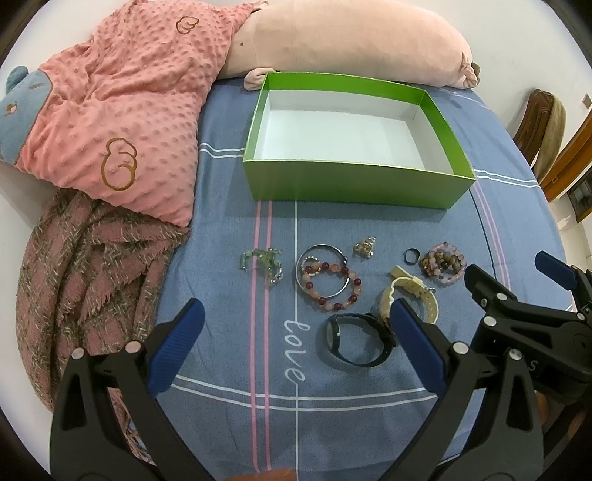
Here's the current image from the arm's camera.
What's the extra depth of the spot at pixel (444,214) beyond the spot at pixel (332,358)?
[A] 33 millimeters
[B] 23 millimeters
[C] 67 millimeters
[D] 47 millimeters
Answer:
C
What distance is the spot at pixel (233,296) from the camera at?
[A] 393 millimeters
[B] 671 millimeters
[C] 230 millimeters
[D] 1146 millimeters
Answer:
C
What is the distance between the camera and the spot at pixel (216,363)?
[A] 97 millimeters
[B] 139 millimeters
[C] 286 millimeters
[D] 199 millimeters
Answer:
D
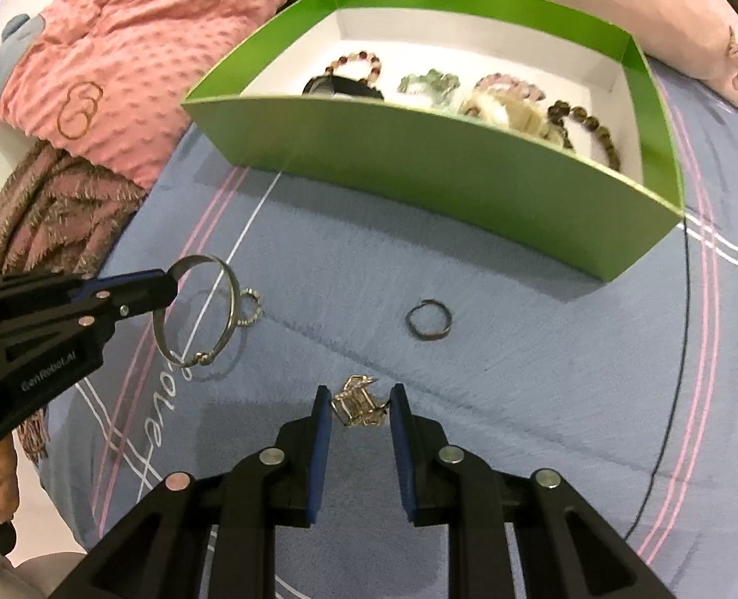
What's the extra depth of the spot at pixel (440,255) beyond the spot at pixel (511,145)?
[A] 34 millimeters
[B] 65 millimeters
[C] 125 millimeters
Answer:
B
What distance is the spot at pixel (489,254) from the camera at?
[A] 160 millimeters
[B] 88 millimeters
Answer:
A
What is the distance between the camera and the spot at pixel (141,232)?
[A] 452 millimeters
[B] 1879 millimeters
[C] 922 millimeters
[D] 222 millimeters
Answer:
D
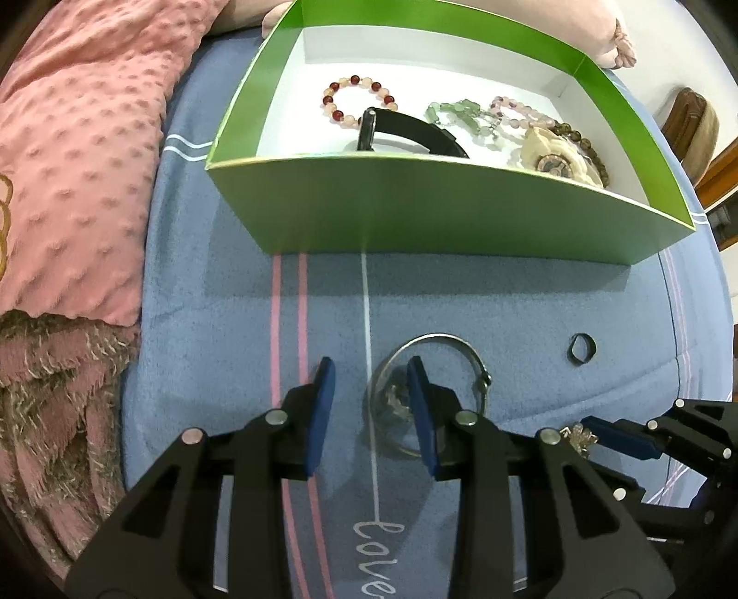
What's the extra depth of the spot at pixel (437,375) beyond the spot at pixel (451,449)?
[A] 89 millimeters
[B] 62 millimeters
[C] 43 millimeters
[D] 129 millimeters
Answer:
B
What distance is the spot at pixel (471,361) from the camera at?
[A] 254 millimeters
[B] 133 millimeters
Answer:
B
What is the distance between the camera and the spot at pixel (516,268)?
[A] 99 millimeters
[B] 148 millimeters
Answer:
B
